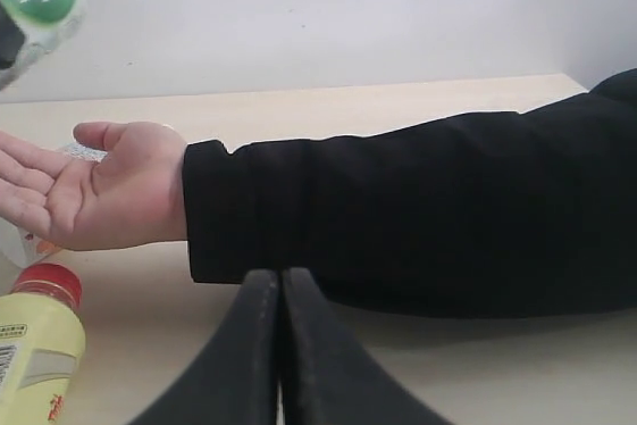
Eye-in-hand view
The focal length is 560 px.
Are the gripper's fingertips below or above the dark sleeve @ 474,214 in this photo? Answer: Below.
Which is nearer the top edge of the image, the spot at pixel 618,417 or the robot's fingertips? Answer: The robot's fingertips.
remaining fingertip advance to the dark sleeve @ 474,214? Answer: 0.157 meters.
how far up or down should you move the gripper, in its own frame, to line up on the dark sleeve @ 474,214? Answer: Down 0.055 meters.
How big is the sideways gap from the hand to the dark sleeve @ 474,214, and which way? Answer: Right 0.103 meters.
